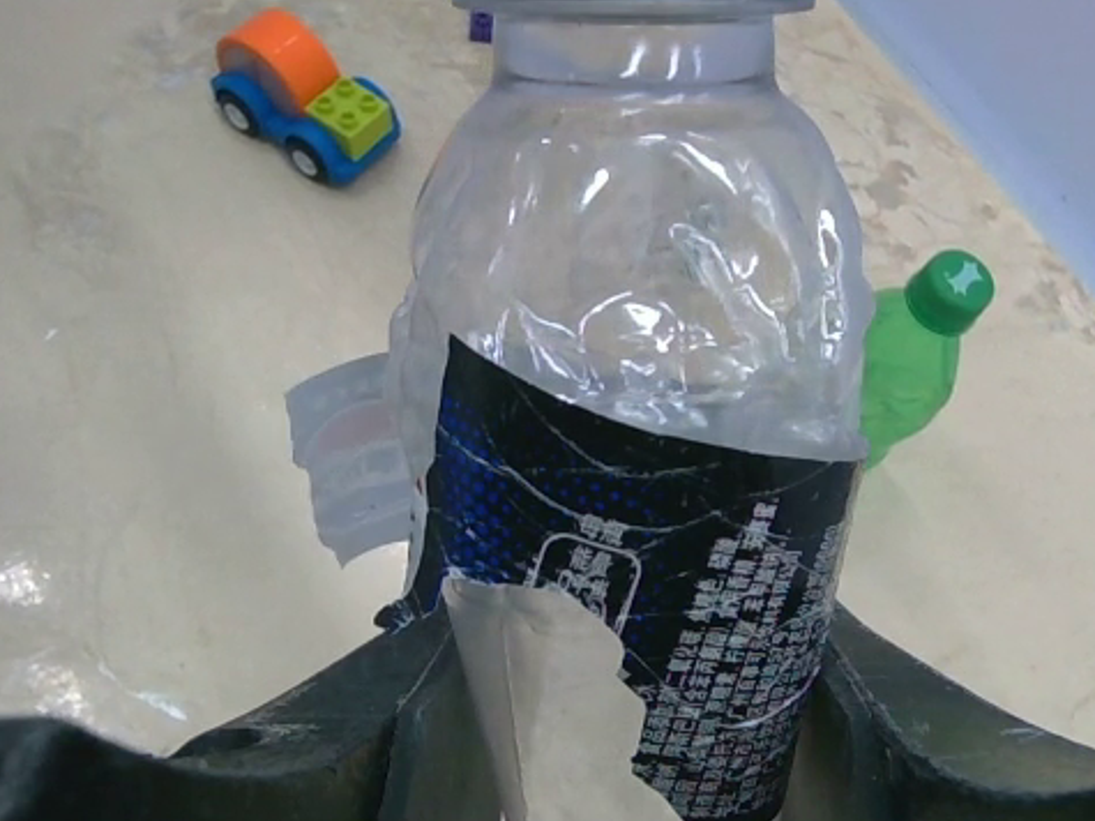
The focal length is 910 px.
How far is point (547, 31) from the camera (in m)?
0.074
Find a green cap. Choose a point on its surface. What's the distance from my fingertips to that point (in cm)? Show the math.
Where the fingertips would meet: at (641, 573), depth ≈ 14.9 cm
Green cap: at (950, 289), depth ≈ 35.7 cm
Ahead = object depth - fingertip depth = 35.7 - 14.9 = 20.8 cm
Right of the fingertips ≈ 12.0 cm
Down from the fingertips ≈ -8.7 cm
Total distance = sqrt(ahead^2 + right^2 + down^2) = sqrt(20.8^2 + 12.0^2 + (-8.7)^2) = 25.5 cm
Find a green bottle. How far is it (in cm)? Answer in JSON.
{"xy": [911, 367], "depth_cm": 38.8}
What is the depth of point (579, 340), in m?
0.073
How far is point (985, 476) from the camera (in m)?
0.516
